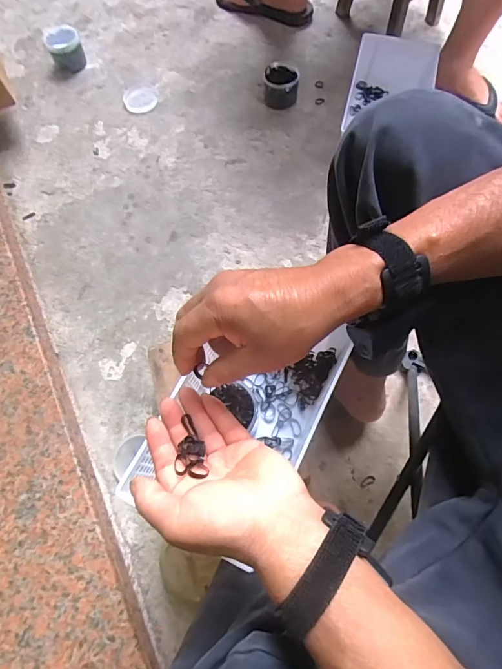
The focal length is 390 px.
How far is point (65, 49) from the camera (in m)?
0.97
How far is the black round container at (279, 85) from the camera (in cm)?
94.2
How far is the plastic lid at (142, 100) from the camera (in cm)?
98.7
